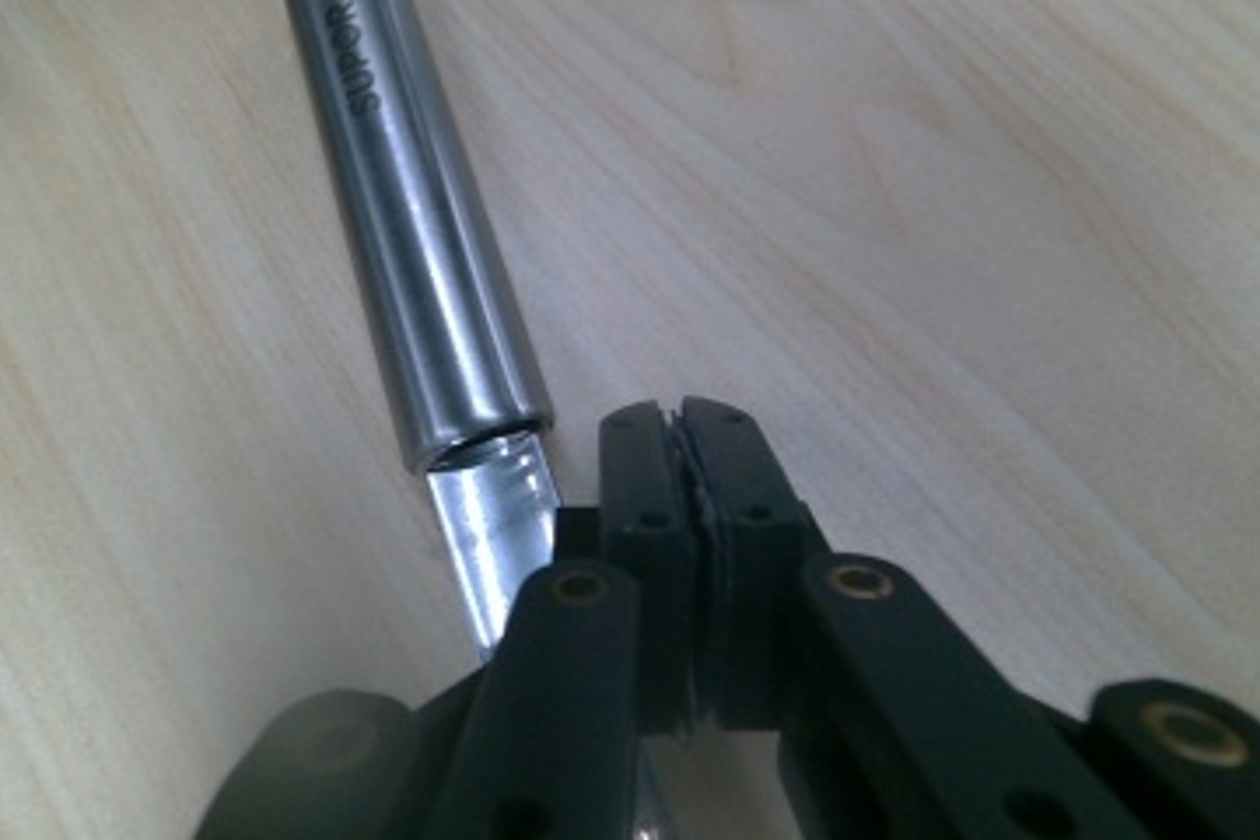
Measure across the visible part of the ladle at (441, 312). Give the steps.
Real size ~ 2.1 cm
Opposite edges: (373, 331), (512, 294)
Size in pixels = sqrt((512 - 373)**2 + (331 - 294)**2) = 144 px
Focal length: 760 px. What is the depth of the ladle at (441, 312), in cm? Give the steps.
Distance from the camera = focal length * real size / size in pixels = 760 * 2.1 / 144 = 11.1 cm
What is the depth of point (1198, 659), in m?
0.101
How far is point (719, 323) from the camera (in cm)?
12.0
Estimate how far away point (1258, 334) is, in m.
0.113
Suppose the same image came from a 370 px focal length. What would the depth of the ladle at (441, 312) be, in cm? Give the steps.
Distance from the camera = focal length * real size / size in pixels = 370 * 2.1 / 144 = 5.4 cm
